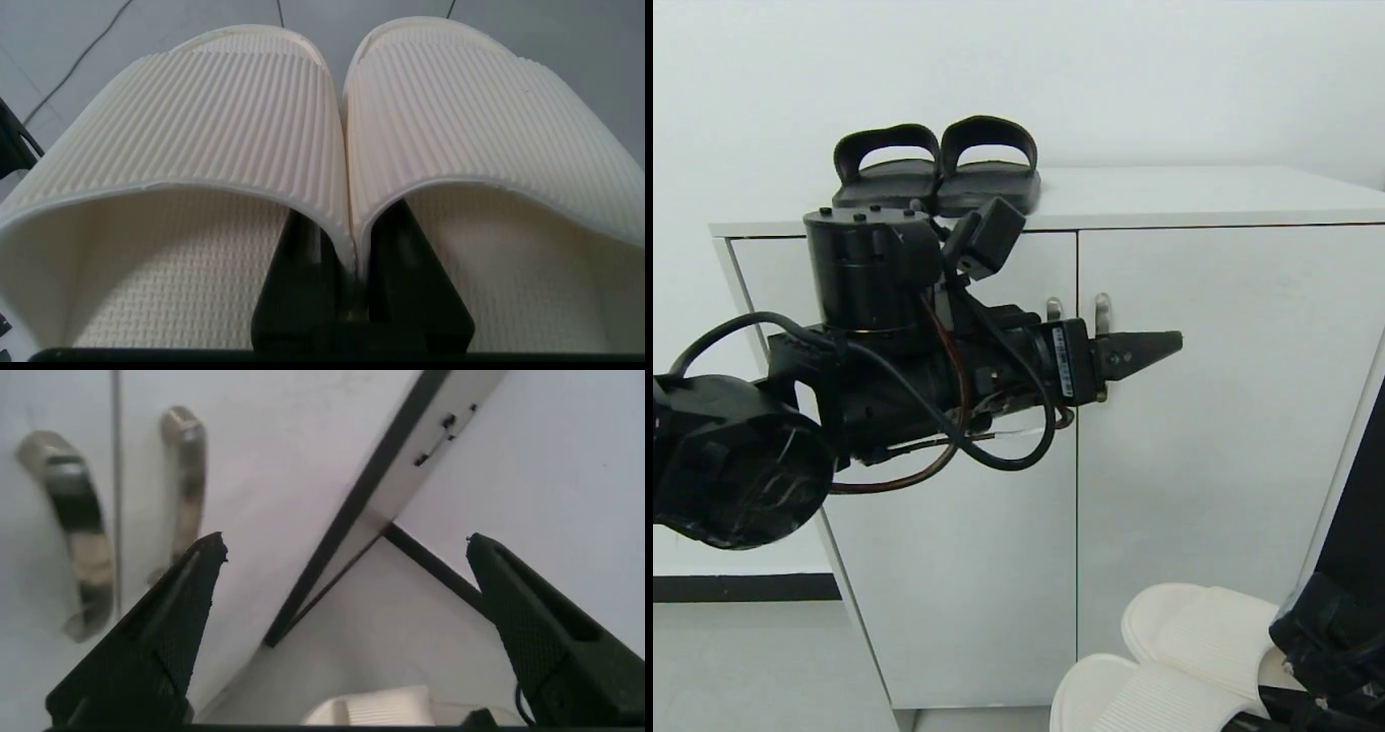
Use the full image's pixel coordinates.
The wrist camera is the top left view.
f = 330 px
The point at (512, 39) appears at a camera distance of 14.4 inches.
